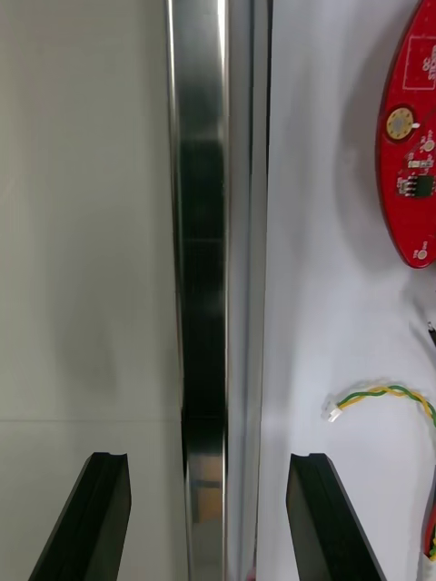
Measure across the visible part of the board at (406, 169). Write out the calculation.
Physical span ≈ 4.9 cm
Endpoints: (406, 30), (406, 262)
Span in pixels = 262 − 30 = 232 px
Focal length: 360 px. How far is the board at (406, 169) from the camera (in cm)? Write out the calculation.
Distance = focal length × physical span / span in pixels = 360 × 4.9 / 232 = 7.6 cm
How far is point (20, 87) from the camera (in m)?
0.089
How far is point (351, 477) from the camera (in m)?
0.128
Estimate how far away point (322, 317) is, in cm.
10.7
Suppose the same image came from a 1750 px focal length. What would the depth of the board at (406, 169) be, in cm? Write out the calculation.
Distance = focal length × physical span / span in pixels = 1750 × 4.9 / 232 = 37.0 cm
